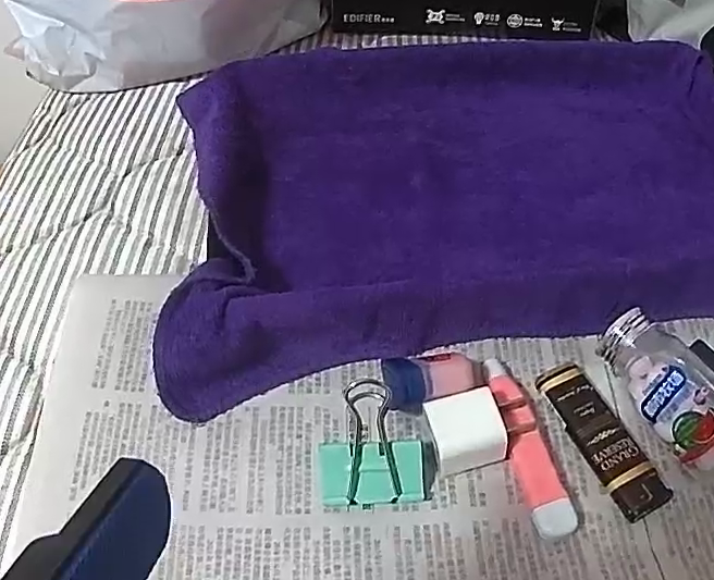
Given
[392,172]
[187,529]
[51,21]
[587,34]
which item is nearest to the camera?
[187,529]

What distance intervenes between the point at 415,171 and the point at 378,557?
22.5 cm

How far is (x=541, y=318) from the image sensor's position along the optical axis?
12.04 inches

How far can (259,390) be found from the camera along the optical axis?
11.83 inches

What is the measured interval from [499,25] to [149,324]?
0.35 meters

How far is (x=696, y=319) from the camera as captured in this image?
315 mm

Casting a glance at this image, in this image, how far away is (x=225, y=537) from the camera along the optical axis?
0.847ft

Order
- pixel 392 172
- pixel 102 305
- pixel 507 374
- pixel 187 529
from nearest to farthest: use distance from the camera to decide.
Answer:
pixel 187 529 < pixel 507 374 < pixel 102 305 < pixel 392 172

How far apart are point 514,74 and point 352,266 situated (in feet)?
0.64

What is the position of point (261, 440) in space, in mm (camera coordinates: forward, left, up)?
(287, 43, -66)

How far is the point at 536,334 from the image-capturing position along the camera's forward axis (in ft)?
1.03

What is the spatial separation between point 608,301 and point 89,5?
38.0cm

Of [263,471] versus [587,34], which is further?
[587,34]

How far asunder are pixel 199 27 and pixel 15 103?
0.37m

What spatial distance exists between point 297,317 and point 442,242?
0.10 metres

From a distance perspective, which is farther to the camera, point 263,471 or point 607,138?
point 607,138

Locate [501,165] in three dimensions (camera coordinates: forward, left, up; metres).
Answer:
(0.390, -0.086, 0.075)

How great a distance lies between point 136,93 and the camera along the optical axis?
1.535ft

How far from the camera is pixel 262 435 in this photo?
11.35 inches

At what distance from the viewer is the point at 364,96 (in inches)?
16.84

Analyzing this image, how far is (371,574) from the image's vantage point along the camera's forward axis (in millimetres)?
244

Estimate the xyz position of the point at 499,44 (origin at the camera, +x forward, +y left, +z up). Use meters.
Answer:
(0.425, -0.093, 0.168)

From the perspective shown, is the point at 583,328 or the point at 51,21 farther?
the point at 51,21
